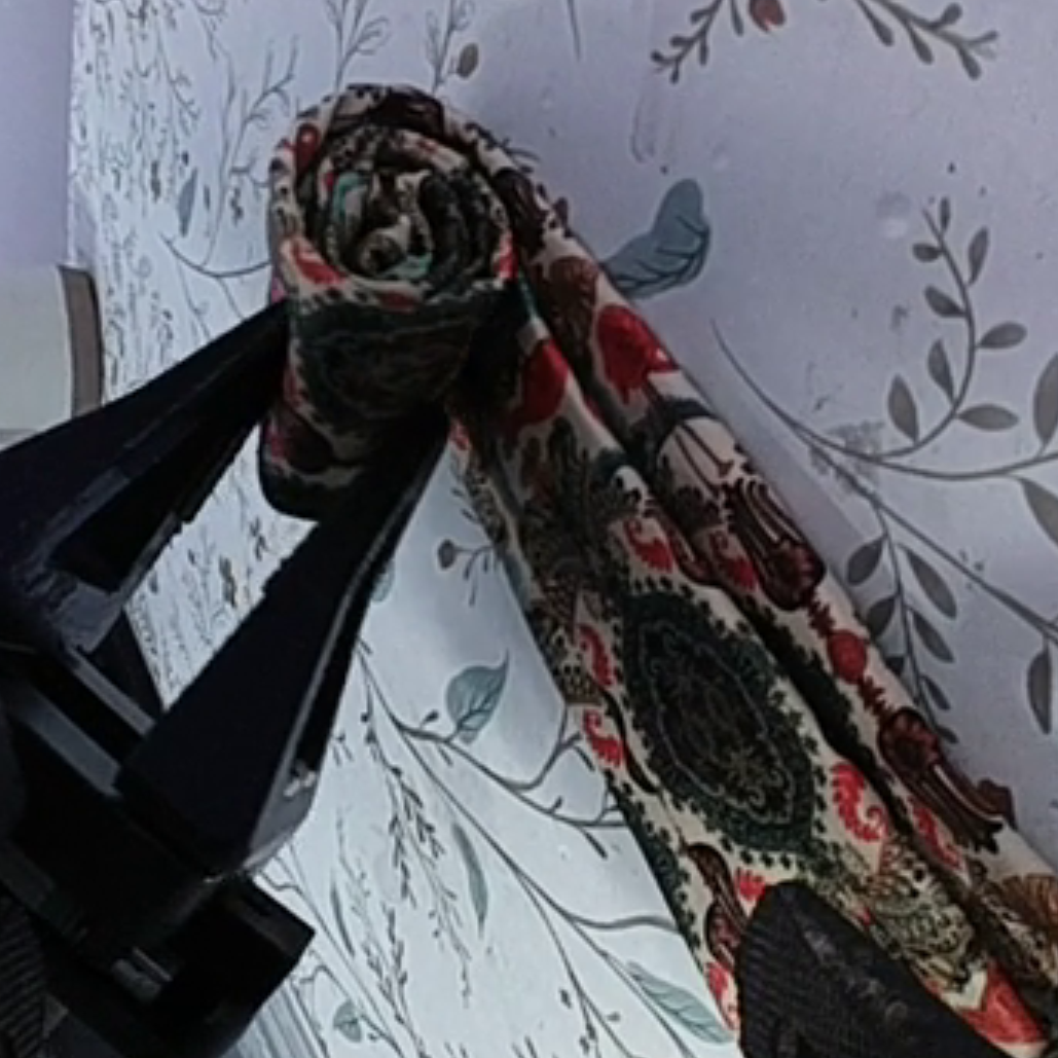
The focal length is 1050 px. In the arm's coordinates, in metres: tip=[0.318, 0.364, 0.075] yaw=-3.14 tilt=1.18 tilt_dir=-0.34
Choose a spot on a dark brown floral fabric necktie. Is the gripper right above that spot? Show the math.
Dark brown floral fabric necktie: at (757, 738)
Where the gripper would land: (795, 804)
Offset right in the picture ≈ -0.008 m
Offset up in the picture ≈ 0.006 m
Picture right, in the arm's axes = (cos(yaw), sin(yaw)) = (cos(-3.14), sin(-3.14)) = (-1.000, -0.002)
Picture up, in the arm's axes = (-sin(yaw), cos(yaw)) = (0.002, -1.000)
Move = offset right * picture right + offset up * picture up = -0.008 * (-1.000, -0.002) + 0.006 * (0.002, -1.000) = (0.008, -0.006) m
Goal = tip + move = (0.318, 0.364) + (0.008, -0.006) = (0.326, 0.358) m
Distance to move = sqrt(0.008^2 + (-0.006)^2) = 0.010 m
Lined up (within 0.02 m)? 0.010 < 0.02, so yes
